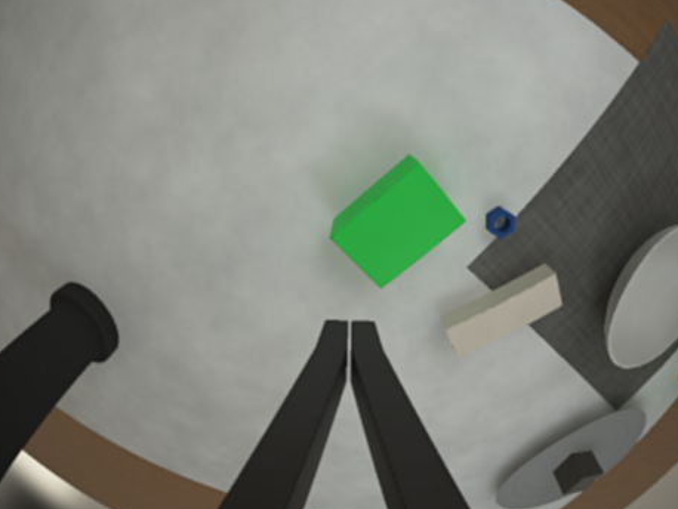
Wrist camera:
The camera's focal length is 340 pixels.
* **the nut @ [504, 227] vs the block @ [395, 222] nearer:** The block.
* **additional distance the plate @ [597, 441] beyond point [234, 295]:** 8.2 cm.
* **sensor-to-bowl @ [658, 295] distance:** 24.2 cm.
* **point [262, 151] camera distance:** 21.5 cm.
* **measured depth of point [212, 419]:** 33.1 cm.
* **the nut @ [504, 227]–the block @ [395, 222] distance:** 9.2 cm.
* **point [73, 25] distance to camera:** 17.5 cm.
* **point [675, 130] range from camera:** 17.9 cm.
